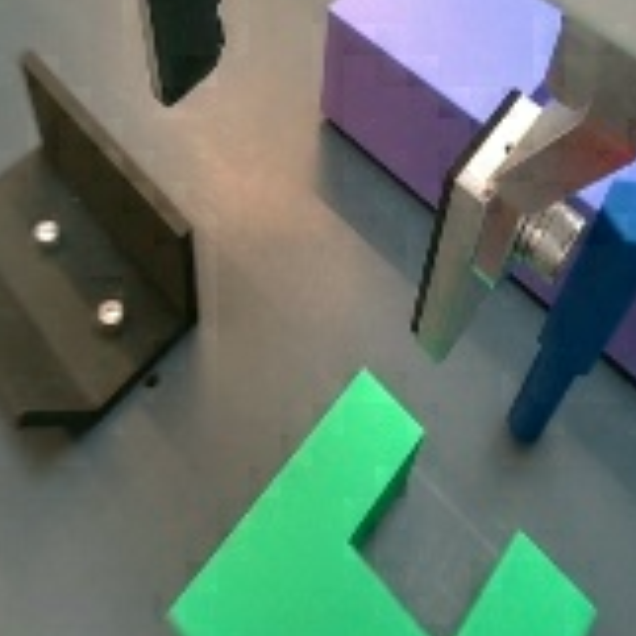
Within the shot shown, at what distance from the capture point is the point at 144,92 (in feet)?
1.14

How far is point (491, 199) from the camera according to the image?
11.2 cm

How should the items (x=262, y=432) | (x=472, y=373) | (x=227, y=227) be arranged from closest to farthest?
1. (x=262, y=432)
2. (x=472, y=373)
3. (x=227, y=227)

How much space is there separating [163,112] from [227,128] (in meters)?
0.04

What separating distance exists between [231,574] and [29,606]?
8.1cm

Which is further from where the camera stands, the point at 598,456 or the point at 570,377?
the point at 598,456

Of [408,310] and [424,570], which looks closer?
[424,570]

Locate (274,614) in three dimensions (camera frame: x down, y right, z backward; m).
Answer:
(0.072, -0.014, -0.199)

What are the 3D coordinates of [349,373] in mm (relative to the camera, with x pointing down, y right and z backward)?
(18, 14, -277)

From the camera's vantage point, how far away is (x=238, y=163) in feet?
1.08

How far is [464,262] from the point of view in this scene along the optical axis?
0.395ft

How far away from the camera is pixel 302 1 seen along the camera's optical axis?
398mm

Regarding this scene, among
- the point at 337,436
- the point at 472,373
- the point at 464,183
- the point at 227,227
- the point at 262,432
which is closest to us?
the point at 464,183

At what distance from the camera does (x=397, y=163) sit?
0.33 m

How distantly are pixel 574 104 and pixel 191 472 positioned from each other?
0.19 metres

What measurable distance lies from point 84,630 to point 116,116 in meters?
0.21

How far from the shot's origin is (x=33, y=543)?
230 mm

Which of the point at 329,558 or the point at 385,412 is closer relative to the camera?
the point at 329,558

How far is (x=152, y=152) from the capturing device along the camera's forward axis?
327 millimetres

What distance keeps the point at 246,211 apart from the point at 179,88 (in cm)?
13.7

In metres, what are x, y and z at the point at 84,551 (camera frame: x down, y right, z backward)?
(0.067, -0.090, -0.231)

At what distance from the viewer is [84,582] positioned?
225 millimetres

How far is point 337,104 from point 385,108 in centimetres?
3.4
